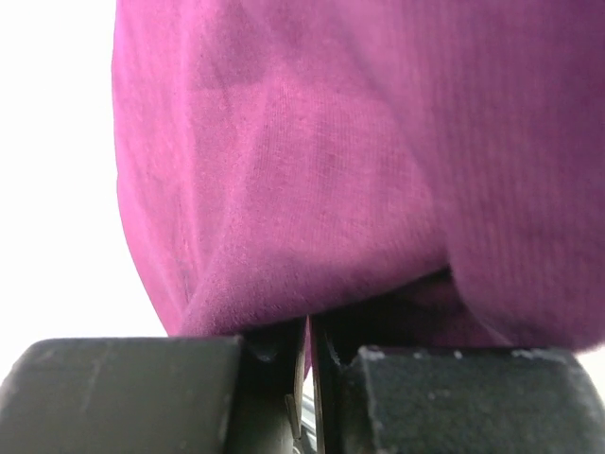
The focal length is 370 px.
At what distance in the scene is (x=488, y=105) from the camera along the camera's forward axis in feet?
0.177

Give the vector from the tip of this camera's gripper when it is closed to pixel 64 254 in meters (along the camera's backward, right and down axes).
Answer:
(-0.403, -0.367, 0.015)

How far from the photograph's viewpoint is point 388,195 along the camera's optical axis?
66 mm

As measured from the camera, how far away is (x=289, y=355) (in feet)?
0.272

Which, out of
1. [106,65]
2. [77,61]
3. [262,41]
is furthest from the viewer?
[77,61]

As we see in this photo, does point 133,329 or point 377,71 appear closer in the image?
point 377,71

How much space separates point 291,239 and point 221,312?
0.92 inches

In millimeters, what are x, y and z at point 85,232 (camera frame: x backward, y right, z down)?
(-568, -346, -1)

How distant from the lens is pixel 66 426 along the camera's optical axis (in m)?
0.030

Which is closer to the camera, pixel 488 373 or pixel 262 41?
pixel 488 373

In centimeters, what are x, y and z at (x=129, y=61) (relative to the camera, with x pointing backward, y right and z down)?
(-16.2, -7.9, -7.5)

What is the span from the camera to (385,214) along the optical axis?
65mm

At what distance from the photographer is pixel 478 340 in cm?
7.5

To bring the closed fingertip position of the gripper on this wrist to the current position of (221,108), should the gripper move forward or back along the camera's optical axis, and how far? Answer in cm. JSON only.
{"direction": "back", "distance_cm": 5.0}

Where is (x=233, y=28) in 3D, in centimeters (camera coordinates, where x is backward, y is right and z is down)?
(-9.1, -1.9, -5.1)

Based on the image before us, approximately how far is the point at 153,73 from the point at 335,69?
103mm

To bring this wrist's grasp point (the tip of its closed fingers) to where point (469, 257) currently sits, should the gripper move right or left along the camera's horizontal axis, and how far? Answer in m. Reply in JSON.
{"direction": "right", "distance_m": 0.027}

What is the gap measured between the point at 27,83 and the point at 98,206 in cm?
18.9

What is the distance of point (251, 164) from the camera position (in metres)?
0.082

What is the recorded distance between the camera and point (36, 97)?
516mm

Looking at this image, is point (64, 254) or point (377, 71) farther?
point (64, 254)

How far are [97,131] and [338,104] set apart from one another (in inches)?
20.81

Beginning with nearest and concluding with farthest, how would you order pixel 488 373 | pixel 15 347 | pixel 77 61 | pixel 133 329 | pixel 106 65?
pixel 488 373, pixel 106 65, pixel 77 61, pixel 15 347, pixel 133 329

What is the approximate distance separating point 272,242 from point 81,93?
53.0 cm

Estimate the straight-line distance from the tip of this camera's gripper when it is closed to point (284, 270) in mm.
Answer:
77

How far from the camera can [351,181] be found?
0.230 feet

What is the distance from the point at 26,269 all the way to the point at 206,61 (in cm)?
57.8
